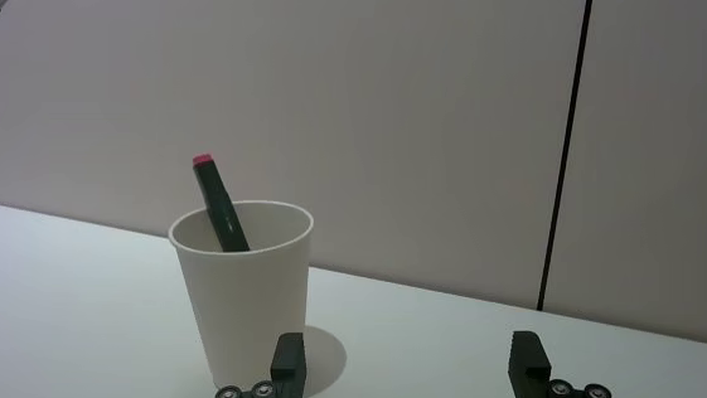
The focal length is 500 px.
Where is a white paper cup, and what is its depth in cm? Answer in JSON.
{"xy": [246, 295], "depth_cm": 28.4}
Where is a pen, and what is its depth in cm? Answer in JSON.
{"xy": [221, 210], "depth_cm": 32.7}
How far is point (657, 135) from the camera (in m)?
0.358
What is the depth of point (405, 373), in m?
0.359
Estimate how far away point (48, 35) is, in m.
0.526
